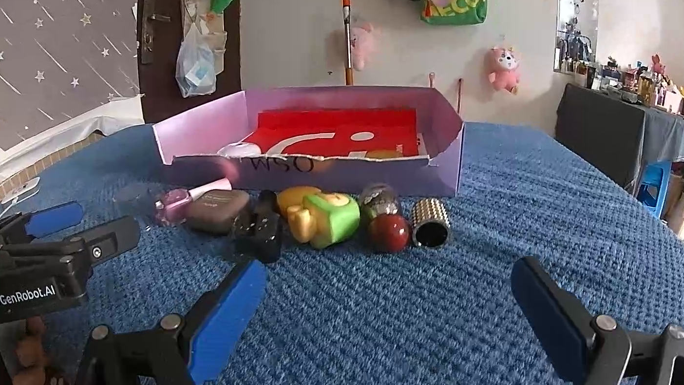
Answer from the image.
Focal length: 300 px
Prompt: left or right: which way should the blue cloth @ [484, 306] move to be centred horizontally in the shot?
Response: Left

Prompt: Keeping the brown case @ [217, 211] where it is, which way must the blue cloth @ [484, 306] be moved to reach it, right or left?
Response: Left

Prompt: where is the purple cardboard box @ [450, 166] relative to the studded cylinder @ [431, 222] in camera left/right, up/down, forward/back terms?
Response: 0.025 meters to the right; 0.037 meters up; 0.060 meters forward

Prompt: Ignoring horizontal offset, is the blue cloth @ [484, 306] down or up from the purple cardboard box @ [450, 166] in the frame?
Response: Down

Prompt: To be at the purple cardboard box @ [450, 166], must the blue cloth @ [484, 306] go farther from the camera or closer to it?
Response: Farther

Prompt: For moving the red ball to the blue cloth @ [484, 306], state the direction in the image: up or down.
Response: Down

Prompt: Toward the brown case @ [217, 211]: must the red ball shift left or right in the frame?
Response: Left

